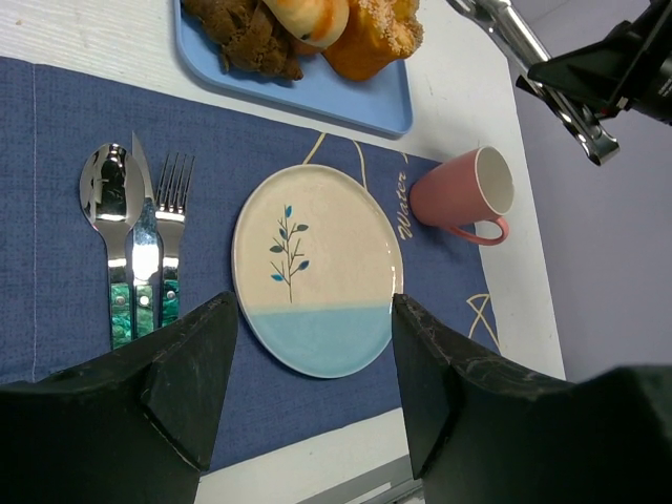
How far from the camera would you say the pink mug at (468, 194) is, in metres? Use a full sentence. From the lens, the pink mug at (468, 194) is about 0.449 metres away.
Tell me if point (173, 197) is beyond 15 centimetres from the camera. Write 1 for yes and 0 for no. 1
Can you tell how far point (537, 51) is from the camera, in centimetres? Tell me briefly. In camera coordinates, point (537, 51) has a depth of 40.0 centimetres.
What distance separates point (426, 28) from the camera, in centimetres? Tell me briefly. Point (426, 28) lies at roughly 62.9 centimetres from the camera.
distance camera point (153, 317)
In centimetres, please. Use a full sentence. Seen from the camera, point (153, 317) lies at a depth of 30.1 centimetres.
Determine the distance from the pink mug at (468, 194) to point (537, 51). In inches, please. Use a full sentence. The straight-line distance between the pink mug at (468, 194) and point (537, 51) is 5.9 inches.
